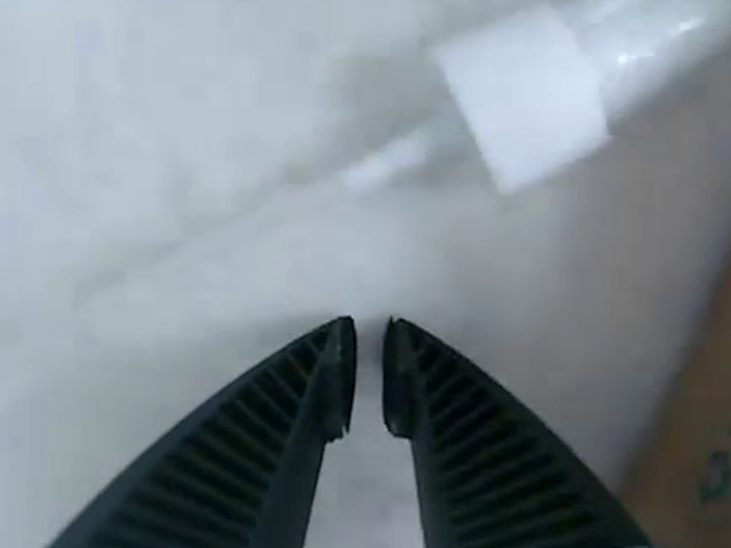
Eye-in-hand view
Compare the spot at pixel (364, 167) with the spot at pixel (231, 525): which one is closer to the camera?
the spot at pixel (231, 525)
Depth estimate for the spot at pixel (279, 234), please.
~5.9 inches
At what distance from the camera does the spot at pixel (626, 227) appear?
~5.7 inches
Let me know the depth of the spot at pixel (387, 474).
~6.3 inches
